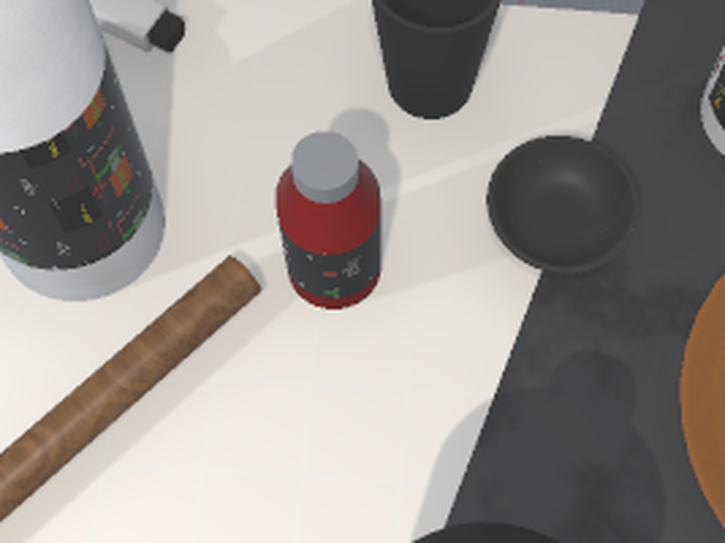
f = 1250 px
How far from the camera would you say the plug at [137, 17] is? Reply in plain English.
About 72 centimetres from the camera.
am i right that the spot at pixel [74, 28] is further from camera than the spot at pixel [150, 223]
Nope
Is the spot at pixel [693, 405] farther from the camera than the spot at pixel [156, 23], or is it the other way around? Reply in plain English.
Probably the spot at pixel [156, 23].
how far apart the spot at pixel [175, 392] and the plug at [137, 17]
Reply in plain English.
Approximately 22 centimetres.
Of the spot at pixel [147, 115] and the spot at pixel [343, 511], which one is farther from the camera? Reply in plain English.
Looks like the spot at pixel [147, 115].
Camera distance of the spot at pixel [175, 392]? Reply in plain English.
It's about 65 centimetres away.
